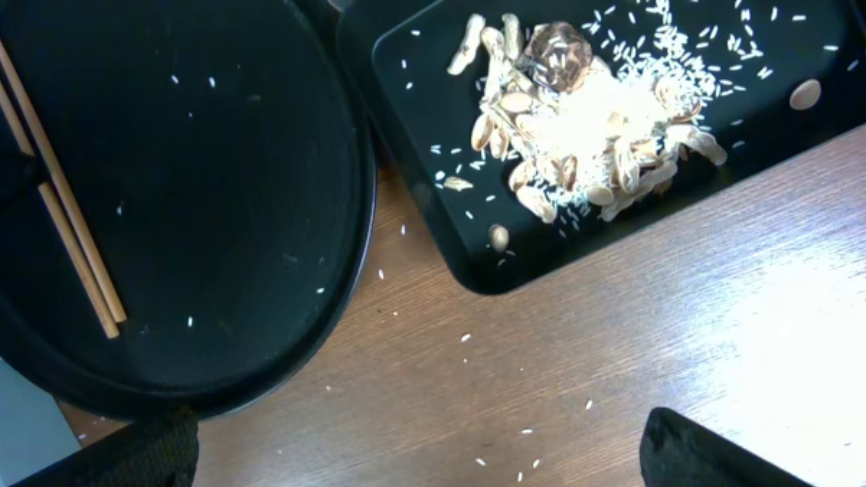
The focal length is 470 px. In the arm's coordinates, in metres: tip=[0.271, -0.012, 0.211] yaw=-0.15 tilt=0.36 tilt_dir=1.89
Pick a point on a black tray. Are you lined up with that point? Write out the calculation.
Black tray: pixel (394, 30)
Spot straight below the gripper: (470, 284)
Offset right in the picture ≈ -0.053 m
Offset up in the picture ≈ 0.156 m
Picture right, in the arm's axes = (cos(yaw), sin(yaw)) = (cos(-0.15), sin(-0.15)) = (0.989, -0.149)
Picture up, in the arm's axes = (-sin(yaw), cos(yaw)) = (0.149, 0.989)
Move = offset right × picture right + offset up × picture up = -0.053 × (0.989, -0.149) + 0.156 × (0.149, 0.989) = (-0.029, 0.162) m
Goal = tip + move = (0.271, -0.012) + (-0.029, 0.162) = (0.242, 0.150) m
Length of the move = √((-0.029)² + 0.162²) = 0.165 m
Lined up (within 0.02 m)? 0.165 ≥ 0.02, so no
